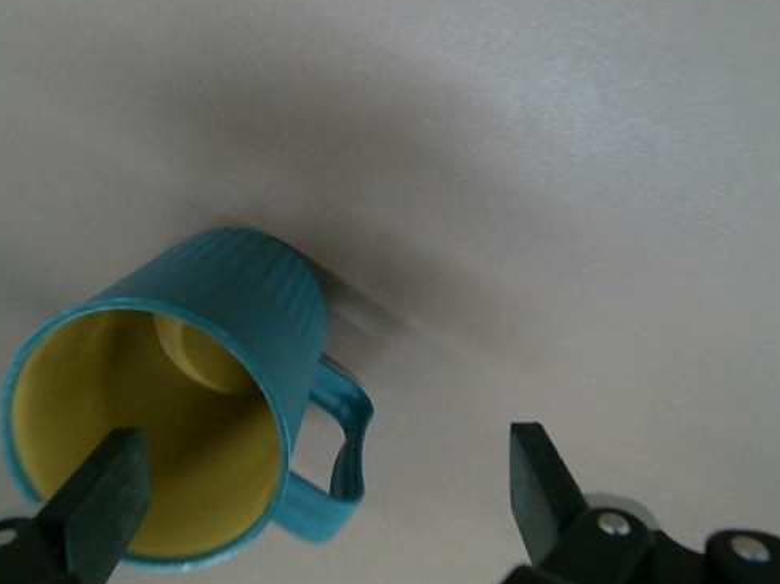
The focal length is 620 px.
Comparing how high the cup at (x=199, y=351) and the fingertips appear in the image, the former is higher.
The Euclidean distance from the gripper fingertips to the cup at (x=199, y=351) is 11 cm.
